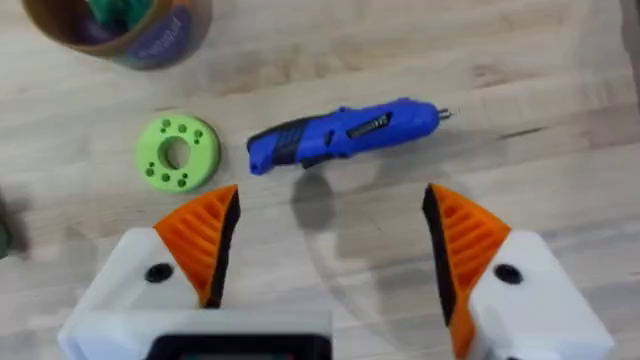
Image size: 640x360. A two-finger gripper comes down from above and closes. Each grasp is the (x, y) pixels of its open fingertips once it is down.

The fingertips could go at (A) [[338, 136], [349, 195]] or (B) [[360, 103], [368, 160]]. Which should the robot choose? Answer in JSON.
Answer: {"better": "B", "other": "finger_hits_object"}

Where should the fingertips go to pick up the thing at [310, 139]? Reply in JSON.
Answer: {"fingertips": [[331, 100], [349, 168]]}

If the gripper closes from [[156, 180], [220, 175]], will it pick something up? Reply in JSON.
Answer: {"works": false, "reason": "finger_hits_object"}

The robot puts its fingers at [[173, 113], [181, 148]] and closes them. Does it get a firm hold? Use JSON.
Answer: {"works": true}

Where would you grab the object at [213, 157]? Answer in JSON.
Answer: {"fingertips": [[181, 152], [190, 108]]}

